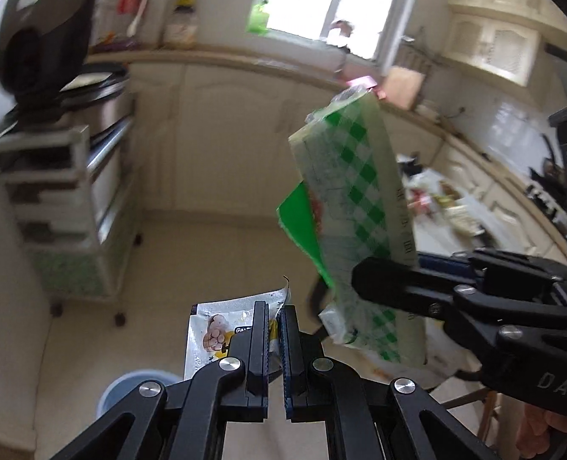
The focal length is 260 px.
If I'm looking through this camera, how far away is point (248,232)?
54.3 in
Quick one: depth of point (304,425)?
28.0 in
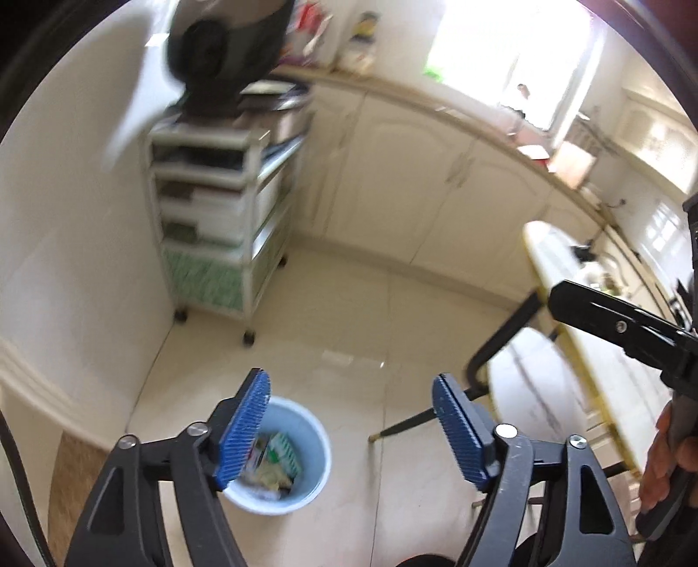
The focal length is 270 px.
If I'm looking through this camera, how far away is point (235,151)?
20.5 in
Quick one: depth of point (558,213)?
38.5 in
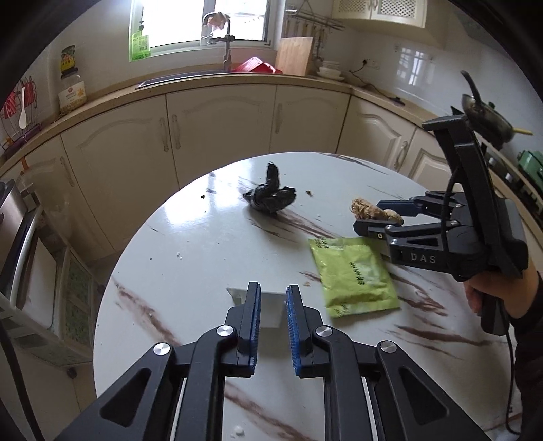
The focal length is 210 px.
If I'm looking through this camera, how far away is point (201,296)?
6.7 in
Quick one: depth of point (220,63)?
35.8 in
